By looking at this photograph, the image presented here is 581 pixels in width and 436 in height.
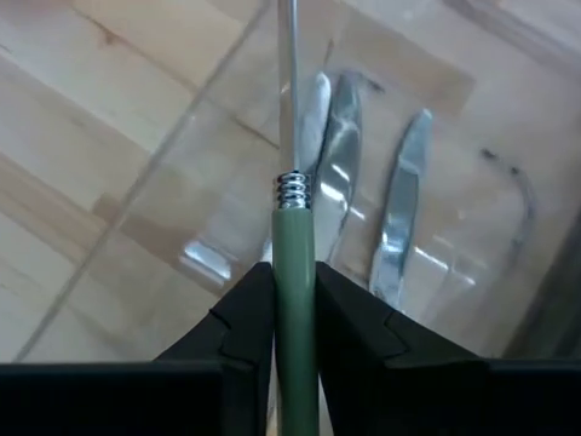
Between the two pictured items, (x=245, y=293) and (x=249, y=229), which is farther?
(x=249, y=229)

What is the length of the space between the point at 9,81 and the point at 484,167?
26.6 cm

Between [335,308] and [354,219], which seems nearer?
[335,308]

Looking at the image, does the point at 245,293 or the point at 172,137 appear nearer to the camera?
the point at 245,293

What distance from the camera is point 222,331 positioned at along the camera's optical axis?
0.066 m

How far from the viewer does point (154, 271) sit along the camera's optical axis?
0.656ft

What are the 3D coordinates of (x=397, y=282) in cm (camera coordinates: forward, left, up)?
(21.1, -5.6, -3.4)

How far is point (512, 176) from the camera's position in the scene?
22.4cm

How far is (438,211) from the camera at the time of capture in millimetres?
218

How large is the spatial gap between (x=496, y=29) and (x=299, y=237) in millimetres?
215

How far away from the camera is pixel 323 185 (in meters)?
0.212

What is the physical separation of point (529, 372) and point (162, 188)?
0.193m

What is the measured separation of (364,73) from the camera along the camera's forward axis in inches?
8.78

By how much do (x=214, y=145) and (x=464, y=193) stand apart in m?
0.138

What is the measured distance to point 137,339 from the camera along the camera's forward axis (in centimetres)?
19.5

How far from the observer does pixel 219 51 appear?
217mm

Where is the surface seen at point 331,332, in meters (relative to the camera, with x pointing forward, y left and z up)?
(0.085, -0.008, -0.024)
